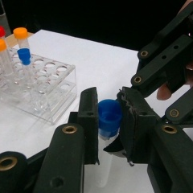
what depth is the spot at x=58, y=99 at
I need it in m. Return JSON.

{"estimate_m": 0.303}

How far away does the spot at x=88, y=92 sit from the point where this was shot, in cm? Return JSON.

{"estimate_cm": 9.8}

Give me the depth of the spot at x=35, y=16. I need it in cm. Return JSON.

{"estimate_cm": 141.1}

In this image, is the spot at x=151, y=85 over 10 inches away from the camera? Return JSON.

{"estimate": false}

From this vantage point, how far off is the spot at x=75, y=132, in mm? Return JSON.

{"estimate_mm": 68}

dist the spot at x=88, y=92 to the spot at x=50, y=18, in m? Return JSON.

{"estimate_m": 1.365}

